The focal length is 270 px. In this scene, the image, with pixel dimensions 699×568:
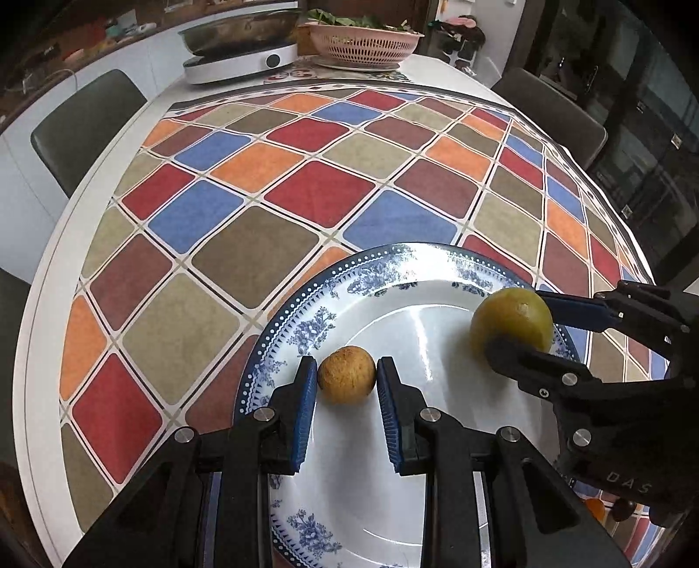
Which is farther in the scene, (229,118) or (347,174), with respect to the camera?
(229,118)

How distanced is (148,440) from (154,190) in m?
0.222

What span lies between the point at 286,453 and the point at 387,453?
0.070 metres

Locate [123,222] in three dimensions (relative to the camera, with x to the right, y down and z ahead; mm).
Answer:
(-208, -70, 180)

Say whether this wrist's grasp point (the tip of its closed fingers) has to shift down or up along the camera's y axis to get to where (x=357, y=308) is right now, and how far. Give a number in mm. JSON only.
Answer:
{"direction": "up", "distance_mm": 29}

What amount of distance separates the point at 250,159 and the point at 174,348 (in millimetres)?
185

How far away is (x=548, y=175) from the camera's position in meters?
0.277

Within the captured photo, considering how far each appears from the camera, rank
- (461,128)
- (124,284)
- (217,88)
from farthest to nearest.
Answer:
1. (217,88)
2. (461,128)
3. (124,284)

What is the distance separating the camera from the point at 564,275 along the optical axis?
18.6 cm

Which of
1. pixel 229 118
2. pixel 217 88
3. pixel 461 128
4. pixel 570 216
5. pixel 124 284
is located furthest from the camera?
pixel 217 88

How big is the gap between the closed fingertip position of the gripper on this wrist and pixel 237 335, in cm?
6.5

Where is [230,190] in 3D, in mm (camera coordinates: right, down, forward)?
(-98, -90, 200)

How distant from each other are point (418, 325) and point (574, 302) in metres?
0.095

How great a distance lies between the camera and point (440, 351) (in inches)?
5.65

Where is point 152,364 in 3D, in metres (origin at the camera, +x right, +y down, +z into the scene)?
(-0.118, 0.041, 0.129)

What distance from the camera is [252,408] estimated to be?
4.48 inches

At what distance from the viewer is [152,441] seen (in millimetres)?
108

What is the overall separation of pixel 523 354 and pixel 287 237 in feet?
0.518

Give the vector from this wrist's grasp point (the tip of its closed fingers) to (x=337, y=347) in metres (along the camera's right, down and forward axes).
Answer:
(-0.005, -0.009, 0.008)

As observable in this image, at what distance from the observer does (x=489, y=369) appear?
14.0 cm

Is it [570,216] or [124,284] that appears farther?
[570,216]

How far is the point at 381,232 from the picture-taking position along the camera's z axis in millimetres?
186

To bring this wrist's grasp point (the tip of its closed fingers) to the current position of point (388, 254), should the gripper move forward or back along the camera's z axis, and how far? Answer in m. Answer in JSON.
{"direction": "forward", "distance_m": 0.029}

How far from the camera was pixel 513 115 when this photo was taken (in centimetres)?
39.7

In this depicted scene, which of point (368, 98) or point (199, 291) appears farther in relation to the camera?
point (368, 98)

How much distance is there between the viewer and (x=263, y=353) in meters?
0.127

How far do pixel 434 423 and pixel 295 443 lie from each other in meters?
0.042
